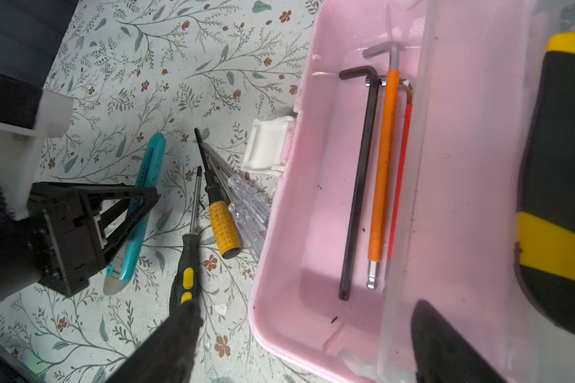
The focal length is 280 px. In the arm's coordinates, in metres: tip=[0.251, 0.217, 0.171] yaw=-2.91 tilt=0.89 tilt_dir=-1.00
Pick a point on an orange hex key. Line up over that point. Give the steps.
Orange hex key: pixel (383, 172)
Where the gripper would land: (373, 287)
Error right in the picture ≈ 0.017 m
Error up in the picture ≈ 0.085 m
Picture right, in the arm's axes = (cos(yaw), sin(yaw)) = (cos(-2.91), sin(-2.91)) = (-0.973, -0.230)
Picture up, in the arm's axes = (-sin(yaw), cos(yaw)) = (0.230, -0.973)
Move = error right · picture right + error up · picture up = 0.017 · (-0.973, -0.230) + 0.085 · (0.230, -0.973) = (0.003, -0.087) m
Goal = tip + move = (0.251, 0.217) + (0.003, -0.087) = (0.254, 0.130) m
Distance to move = √(0.003² + (-0.087)²) = 0.087 m
Lined up already (within 0.02 m)? 0.087 ≥ 0.02, so no
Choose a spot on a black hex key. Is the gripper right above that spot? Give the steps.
Black hex key: pixel (359, 181)
Where the gripper would land: (373, 287)
Error right in the picture ≈ -0.004 m
Error up in the picture ≈ 0.081 m
Picture right, in the arm's axes = (cos(yaw), sin(yaw)) = (cos(-2.91), sin(-2.91)) = (-0.973, -0.230)
Picture up, in the arm's axes = (-sin(yaw), cos(yaw)) = (0.230, -0.973)
Move = error right · picture right + error up · picture up = -0.004 · (-0.973, -0.230) + 0.081 · (0.230, -0.973) = (0.023, -0.078) m
Goal = tip + move = (0.251, 0.217) + (0.023, -0.078) = (0.274, 0.139) m
Distance to move = √(0.023² + (-0.078)²) = 0.081 m
Lined up (within 0.02 m)? 0.081 ≥ 0.02, so no
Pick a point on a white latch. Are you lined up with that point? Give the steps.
White latch: pixel (266, 149)
Where the gripper would land: (373, 287)
Error right in the picture ≈ -0.078 m
Error up in the picture ≈ 0.108 m
Picture right, in the arm's axes = (cos(yaw), sin(yaw)) = (cos(-2.91), sin(-2.91)) = (-0.973, -0.230)
Picture up, in the arm's axes = (-sin(yaw), cos(yaw)) = (0.230, -0.973)
Move = error right · picture right + error up · picture up = -0.078 · (-0.973, -0.230) + 0.108 · (0.230, -0.973) = (0.101, -0.087) m
Goal = tip + move = (0.251, 0.217) + (0.101, -0.087) = (0.352, 0.130) m
Distance to move = √(0.101² + (-0.087)²) = 0.133 m
Lined up (within 0.02 m)? 0.133 ≥ 0.02, so no
